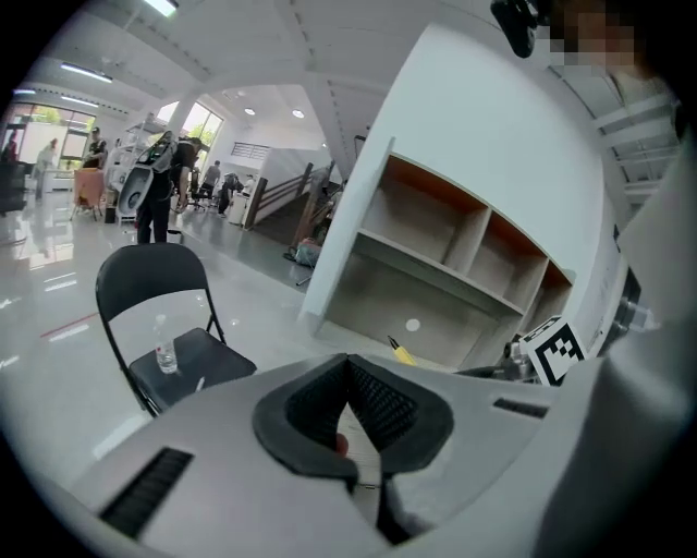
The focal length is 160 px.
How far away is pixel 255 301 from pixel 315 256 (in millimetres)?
1270

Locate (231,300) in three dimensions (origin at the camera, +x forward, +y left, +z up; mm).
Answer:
(1570, 1250, -257)

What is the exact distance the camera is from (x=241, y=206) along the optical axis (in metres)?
3.395

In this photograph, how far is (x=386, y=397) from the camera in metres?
0.071

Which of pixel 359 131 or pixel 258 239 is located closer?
pixel 359 131

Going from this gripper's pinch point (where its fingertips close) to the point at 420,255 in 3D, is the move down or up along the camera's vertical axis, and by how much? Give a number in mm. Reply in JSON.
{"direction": "up", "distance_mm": 106}

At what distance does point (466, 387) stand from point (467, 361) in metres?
0.728

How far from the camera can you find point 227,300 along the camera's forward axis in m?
1.543

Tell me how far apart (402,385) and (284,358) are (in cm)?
37.7

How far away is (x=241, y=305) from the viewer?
5.157 ft

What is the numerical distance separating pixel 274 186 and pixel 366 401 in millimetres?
4879

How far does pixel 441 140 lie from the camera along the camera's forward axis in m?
0.417

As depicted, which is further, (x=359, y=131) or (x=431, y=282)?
(x=359, y=131)

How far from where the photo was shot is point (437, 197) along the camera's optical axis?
0.456m

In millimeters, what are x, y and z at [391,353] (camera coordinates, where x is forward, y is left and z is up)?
(546, -162, -276)

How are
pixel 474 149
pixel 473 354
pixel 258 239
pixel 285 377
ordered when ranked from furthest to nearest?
pixel 258 239
pixel 473 354
pixel 474 149
pixel 285 377

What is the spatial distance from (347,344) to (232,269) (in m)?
2.124

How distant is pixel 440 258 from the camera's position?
50.6 cm

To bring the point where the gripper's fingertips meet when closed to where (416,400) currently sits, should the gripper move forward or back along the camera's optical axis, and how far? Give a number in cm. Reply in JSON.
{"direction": "back", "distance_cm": 5.5}

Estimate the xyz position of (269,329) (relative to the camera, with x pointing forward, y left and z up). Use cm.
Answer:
(145.2, 73.5, -50.8)

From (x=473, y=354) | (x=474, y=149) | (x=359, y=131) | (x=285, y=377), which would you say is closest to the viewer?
(x=285, y=377)

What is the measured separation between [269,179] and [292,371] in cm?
469.7

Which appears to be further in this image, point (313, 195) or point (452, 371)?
point (313, 195)

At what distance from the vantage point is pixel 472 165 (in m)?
0.420

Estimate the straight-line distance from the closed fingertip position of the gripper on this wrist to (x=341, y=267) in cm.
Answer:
31.9

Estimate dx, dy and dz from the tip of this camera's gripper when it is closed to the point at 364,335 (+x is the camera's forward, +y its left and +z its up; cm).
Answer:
(48.5, -6.0, -16.6)

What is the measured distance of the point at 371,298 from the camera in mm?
563
